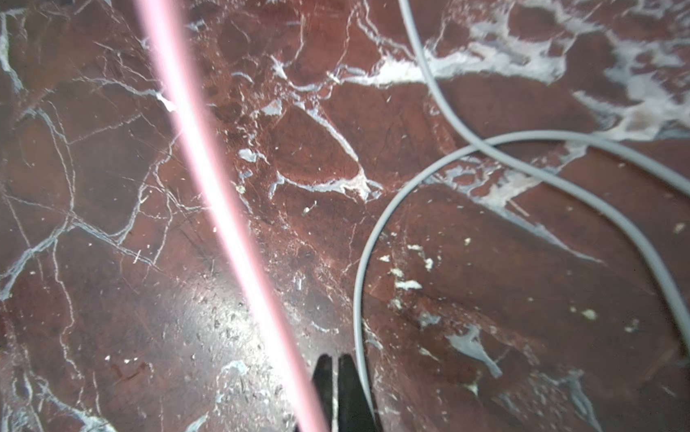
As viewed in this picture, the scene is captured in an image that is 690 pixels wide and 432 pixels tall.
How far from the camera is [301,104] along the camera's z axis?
6.57 inches

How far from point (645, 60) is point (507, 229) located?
3.92 inches

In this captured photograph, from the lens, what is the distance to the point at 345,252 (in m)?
0.150

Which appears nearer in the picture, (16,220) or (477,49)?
(477,49)

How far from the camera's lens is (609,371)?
124mm

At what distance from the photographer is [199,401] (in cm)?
15.4

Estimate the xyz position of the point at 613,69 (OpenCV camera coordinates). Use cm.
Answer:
(13.0, -6.7, 13.9)

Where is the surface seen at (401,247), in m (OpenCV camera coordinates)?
(0.029, 0.015, 0.146)

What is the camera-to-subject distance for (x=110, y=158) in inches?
7.44

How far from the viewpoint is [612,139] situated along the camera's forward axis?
13.5 cm

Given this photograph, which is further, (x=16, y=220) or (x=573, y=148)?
(x=16, y=220)

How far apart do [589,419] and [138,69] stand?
1.063 feet

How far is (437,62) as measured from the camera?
0.155 m

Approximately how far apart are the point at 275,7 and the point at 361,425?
21.7cm

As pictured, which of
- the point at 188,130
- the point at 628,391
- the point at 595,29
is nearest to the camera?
the point at 628,391

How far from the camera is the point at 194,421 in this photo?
0.153 m

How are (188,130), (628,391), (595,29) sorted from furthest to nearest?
(188,130), (595,29), (628,391)

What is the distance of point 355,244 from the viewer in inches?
5.90

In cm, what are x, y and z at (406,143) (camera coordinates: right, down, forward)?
(3.4, -3.7, 15.2)

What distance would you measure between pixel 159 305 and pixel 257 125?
12.2 cm

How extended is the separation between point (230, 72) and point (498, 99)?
0.539ft

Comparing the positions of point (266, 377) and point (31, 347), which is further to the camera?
point (31, 347)

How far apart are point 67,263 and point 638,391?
325 millimetres
